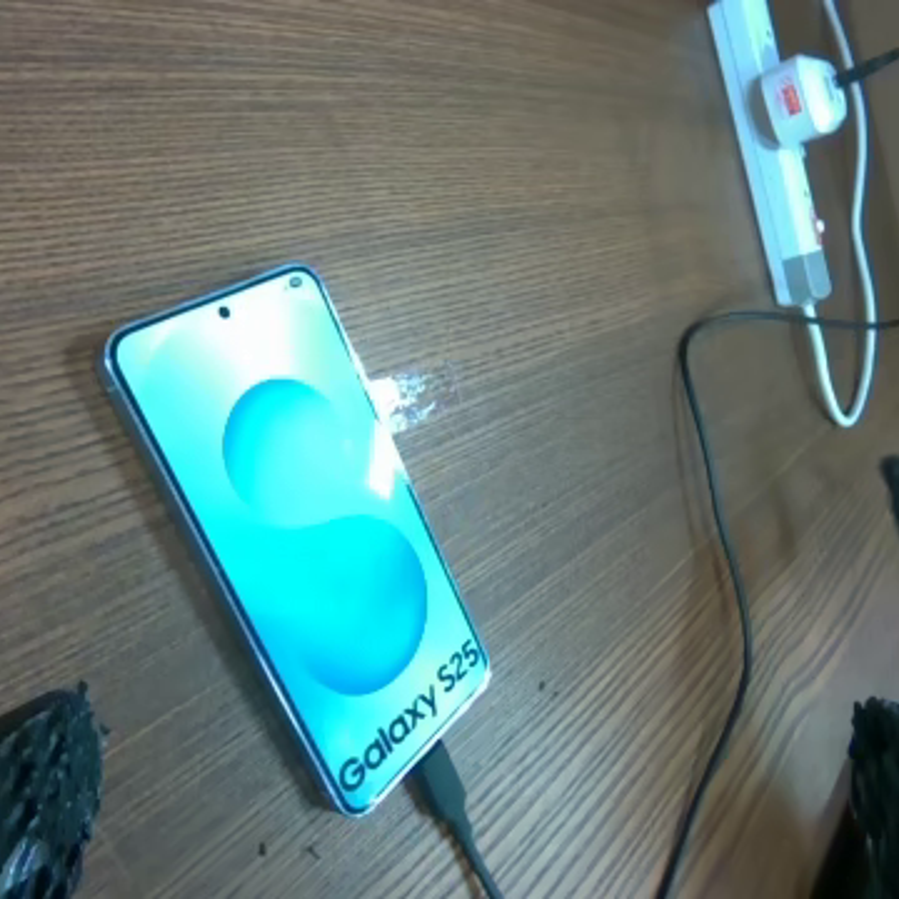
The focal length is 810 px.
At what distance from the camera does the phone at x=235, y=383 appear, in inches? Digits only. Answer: 8.4
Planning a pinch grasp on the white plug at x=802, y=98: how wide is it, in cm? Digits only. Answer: 4.5
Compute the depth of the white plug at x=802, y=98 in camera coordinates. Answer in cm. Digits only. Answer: 49.0
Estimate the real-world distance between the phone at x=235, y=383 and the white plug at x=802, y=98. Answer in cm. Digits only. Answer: 42.6
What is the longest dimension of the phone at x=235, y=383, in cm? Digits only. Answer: 14.3
